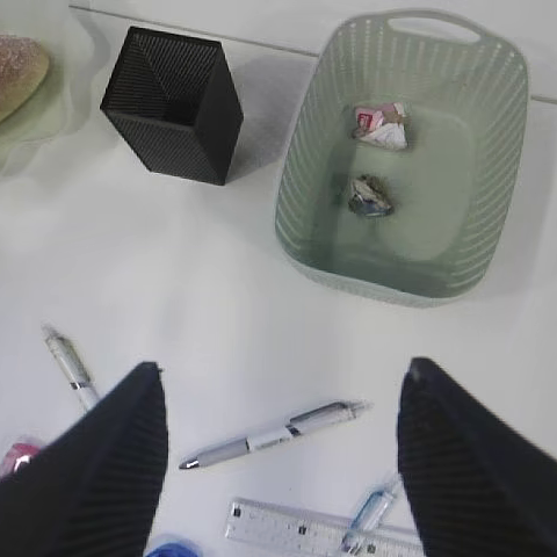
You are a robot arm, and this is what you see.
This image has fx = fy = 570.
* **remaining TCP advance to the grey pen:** 236 mm
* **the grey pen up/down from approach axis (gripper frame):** down 228 mm
